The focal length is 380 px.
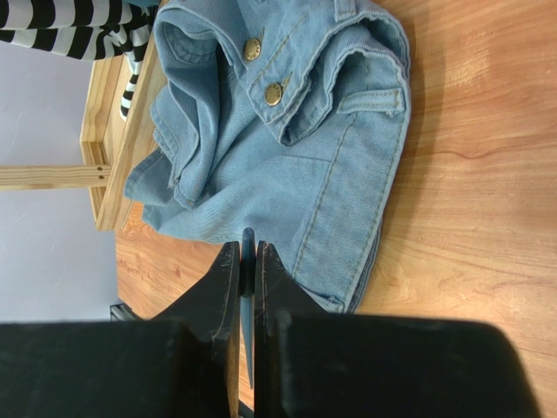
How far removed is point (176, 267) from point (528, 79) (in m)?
0.463

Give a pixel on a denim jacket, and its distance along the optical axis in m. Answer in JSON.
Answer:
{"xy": [289, 130], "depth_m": 0.298}

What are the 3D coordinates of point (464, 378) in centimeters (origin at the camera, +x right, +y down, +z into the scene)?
(1.5, 1.4, 3.2)

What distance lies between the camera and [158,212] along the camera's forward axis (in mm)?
518

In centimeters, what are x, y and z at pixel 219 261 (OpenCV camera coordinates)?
(-1.9, 1.7, 11.8)

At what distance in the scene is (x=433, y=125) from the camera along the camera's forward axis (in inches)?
8.77

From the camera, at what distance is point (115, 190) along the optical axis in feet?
2.049

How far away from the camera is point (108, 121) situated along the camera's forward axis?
2.495ft

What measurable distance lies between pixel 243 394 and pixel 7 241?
2.082ft

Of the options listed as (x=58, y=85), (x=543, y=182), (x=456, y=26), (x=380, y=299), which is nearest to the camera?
(x=543, y=182)

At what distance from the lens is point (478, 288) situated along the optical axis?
20.9cm

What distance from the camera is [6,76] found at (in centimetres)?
71.0

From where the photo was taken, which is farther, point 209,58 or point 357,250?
point 209,58

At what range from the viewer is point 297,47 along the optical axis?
10.14 inches

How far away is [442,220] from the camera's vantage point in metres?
0.222

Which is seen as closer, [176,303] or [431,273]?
[176,303]

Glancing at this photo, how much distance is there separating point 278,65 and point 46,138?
2.320 feet

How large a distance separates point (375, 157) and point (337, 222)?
0.045 m
